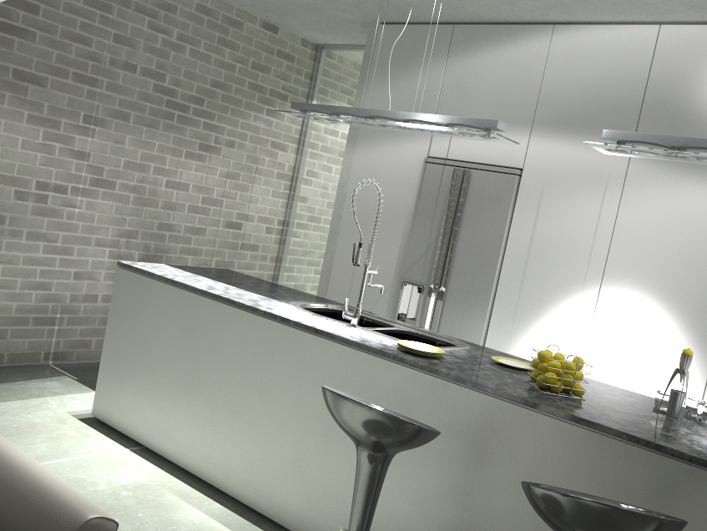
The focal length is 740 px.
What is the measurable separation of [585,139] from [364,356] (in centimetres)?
232

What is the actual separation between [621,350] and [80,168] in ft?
12.7

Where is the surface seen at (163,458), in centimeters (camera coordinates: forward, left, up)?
(407, 105, -107)

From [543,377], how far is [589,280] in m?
1.79

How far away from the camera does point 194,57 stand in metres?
5.88

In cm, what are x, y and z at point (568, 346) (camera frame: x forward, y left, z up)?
(466, -135, -51)

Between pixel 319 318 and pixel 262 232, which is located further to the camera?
pixel 262 232

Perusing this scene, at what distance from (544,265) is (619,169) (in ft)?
2.45

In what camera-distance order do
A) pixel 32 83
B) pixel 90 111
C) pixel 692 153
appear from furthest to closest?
pixel 90 111 → pixel 32 83 → pixel 692 153

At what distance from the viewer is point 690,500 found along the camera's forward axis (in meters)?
2.44

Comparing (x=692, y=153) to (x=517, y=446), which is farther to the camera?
(x=692, y=153)

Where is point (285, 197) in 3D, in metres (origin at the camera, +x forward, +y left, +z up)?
(7.01, 0.65, 0.64)

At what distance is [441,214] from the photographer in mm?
5224

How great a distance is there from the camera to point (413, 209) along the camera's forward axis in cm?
542

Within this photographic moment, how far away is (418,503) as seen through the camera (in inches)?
120

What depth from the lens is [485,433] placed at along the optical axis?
2.89 metres

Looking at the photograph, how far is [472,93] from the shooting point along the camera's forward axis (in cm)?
518

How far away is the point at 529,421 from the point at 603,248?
6.88 ft

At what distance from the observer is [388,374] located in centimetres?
319

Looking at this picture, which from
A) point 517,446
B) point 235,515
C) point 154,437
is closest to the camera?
point 517,446

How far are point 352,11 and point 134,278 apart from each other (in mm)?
2669

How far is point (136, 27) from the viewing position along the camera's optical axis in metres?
5.43

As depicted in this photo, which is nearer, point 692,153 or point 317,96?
point 692,153
